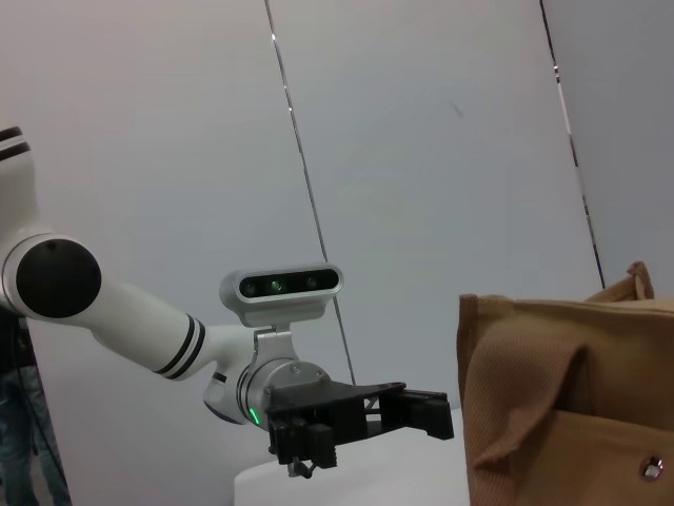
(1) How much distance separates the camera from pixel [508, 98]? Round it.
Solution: 40 inches, roughly.
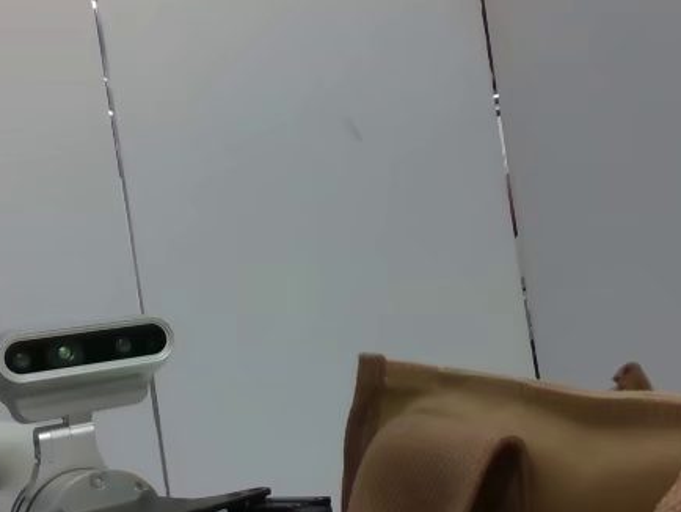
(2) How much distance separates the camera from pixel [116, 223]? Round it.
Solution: 37 inches, roughly.
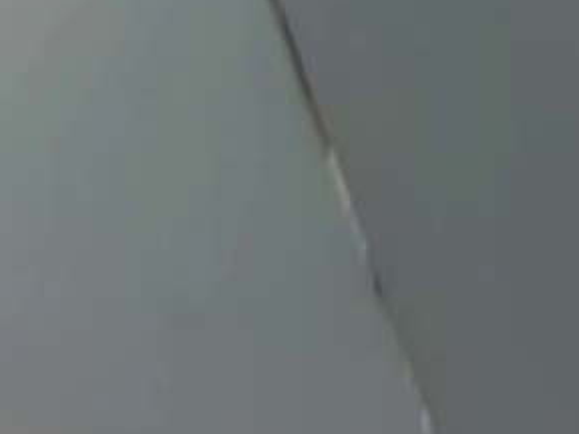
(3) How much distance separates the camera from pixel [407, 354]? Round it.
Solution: 40 inches, roughly.
